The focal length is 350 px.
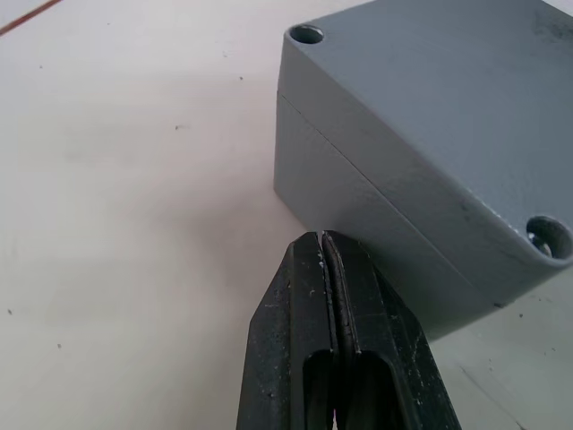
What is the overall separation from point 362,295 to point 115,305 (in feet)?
0.224

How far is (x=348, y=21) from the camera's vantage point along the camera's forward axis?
0.083 meters

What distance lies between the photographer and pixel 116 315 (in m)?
0.094

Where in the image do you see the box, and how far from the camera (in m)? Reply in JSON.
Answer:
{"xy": [376, 224], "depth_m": 0.077}

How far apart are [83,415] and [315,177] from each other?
8.0cm

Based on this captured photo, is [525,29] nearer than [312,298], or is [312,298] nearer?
[312,298]

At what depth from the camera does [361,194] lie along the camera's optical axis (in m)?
0.078

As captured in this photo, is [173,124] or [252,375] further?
[173,124]

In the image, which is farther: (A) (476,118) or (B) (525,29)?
(B) (525,29)

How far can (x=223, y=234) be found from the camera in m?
0.110

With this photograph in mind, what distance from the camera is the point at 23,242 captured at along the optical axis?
10.3 centimetres

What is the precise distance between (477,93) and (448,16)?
0.031 m

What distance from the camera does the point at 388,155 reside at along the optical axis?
0.067 metres

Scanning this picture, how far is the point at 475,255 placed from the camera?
0.061m

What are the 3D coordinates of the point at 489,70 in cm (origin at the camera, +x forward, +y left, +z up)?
(7.9, -4.6, 3.2)

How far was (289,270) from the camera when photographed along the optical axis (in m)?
0.074

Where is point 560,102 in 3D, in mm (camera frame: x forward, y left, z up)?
(75, -59, 24)

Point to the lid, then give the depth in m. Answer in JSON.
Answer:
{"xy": [430, 99], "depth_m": 0.069}

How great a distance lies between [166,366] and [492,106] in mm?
96
